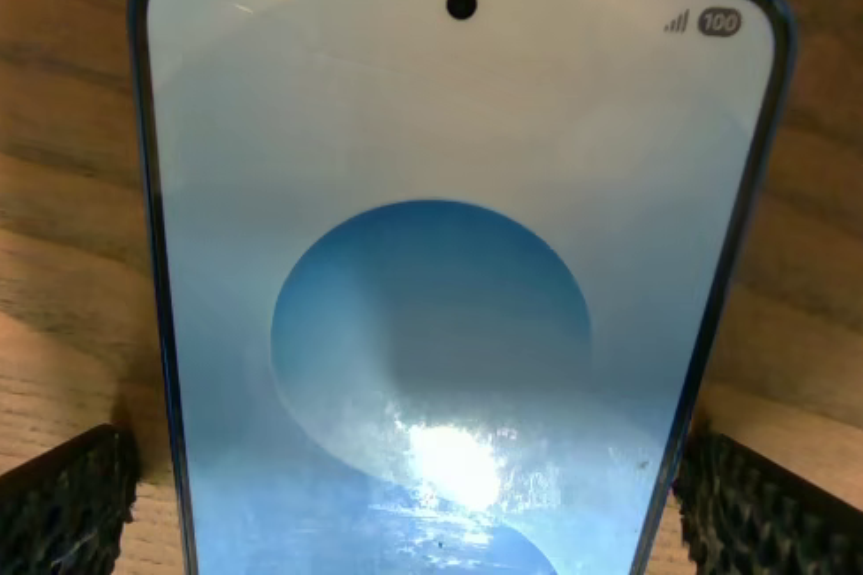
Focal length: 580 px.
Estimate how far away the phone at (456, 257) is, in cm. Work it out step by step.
Real size ≈ 7.7 cm
Opposite edges: (152, 257), (734, 257)
Size in pixels = 734 − 152 = 582 px
Depth = focal length × real size / size in pixels = 580 × 7.7 / 582 = 7.7 cm
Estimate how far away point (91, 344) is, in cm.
9.1
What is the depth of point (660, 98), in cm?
6.8
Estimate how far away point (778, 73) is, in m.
0.068
